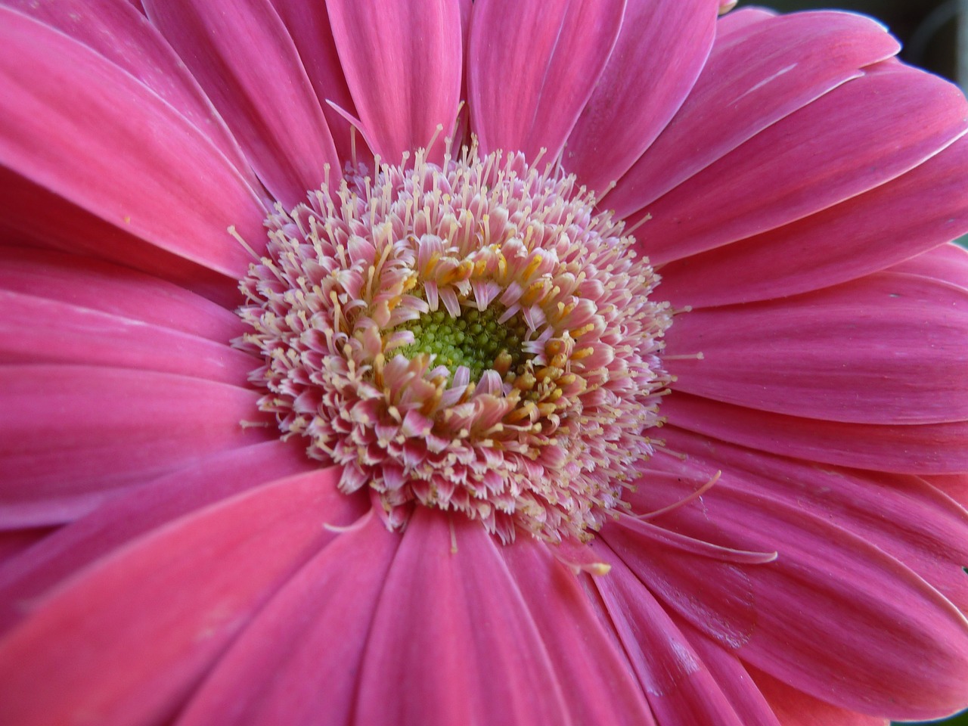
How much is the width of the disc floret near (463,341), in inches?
1.2

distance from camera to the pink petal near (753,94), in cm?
6.6

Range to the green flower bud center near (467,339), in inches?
2.7

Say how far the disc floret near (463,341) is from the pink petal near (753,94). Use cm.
2.8

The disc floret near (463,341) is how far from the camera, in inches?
2.7

